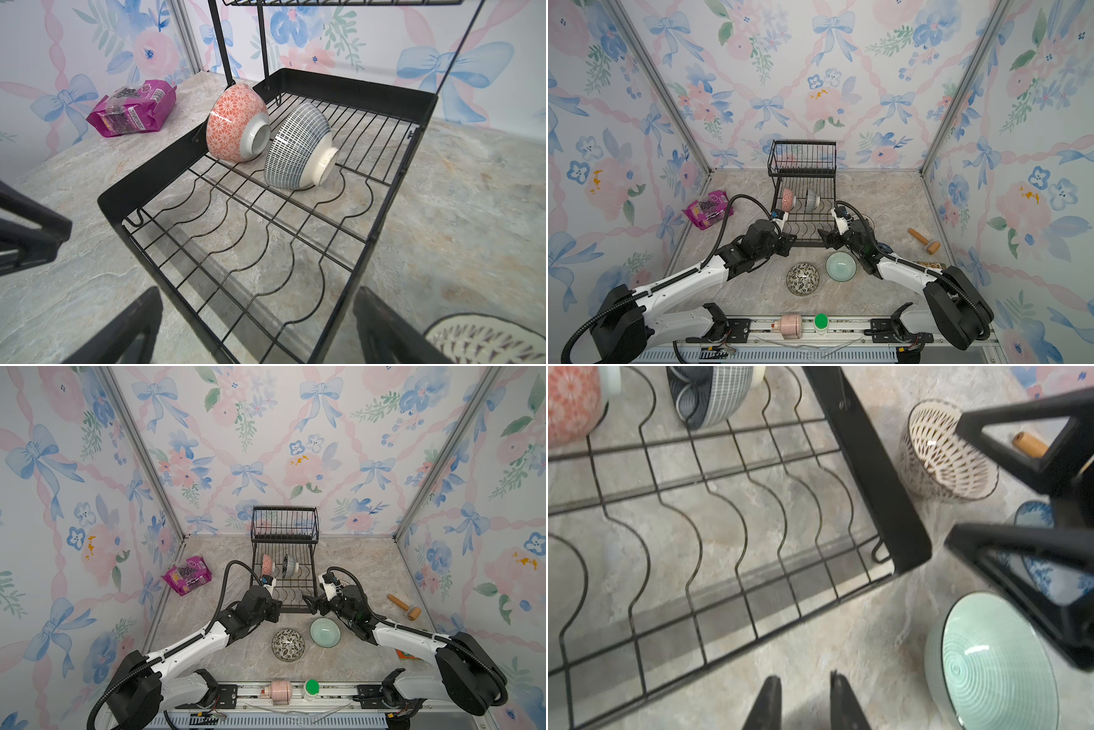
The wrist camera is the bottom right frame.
left or right of the gripper, the dish rack near (871, 467)? right
How much approach distance remains between the fingertips and the dish rack near (871, 467)? approx. 19.8 centimetres
